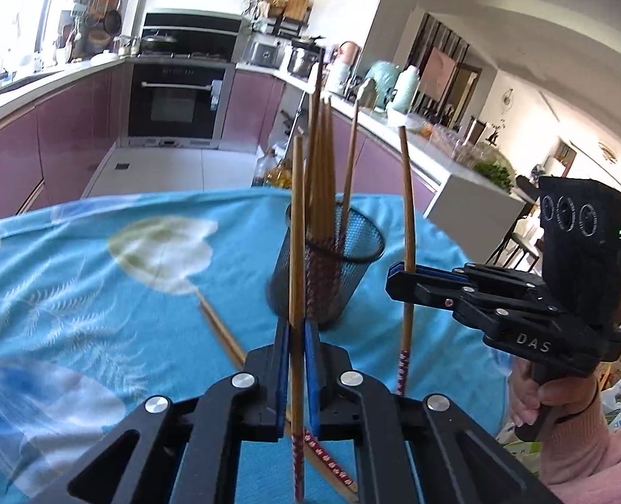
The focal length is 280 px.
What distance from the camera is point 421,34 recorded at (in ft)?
8.26

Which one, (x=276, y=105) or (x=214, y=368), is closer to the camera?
(x=214, y=368)

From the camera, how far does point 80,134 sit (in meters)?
1.01

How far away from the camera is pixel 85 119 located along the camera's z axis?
3.384ft

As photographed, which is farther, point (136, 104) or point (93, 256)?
point (136, 104)

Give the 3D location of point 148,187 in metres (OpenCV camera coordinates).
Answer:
(-1.032, -0.423, 1.561)

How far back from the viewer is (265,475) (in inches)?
5.78

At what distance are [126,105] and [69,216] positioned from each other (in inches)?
82.80

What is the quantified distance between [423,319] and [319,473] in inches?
8.75

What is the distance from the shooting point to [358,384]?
0.08 metres

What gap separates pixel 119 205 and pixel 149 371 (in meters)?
0.22

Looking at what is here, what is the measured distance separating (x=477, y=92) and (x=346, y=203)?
4.92 meters

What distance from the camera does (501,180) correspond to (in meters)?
0.89

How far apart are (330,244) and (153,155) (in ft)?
7.20

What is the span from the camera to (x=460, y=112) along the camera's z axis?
3.57m

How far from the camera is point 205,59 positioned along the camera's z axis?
1695 mm

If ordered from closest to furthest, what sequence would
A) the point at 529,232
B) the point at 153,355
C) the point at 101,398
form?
1. the point at 101,398
2. the point at 153,355
3. the point at 529,232

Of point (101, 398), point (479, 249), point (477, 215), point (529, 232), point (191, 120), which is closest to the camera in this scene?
point (101, 398)

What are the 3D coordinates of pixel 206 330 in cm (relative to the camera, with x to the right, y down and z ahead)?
(-8.9, 6.8, 22.5)

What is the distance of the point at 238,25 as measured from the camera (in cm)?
184.6

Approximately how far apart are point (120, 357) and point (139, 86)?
2.27 meters

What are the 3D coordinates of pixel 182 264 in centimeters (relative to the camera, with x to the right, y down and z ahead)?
(-13.2, 1.3, 27.0)

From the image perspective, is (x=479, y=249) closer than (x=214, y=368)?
No
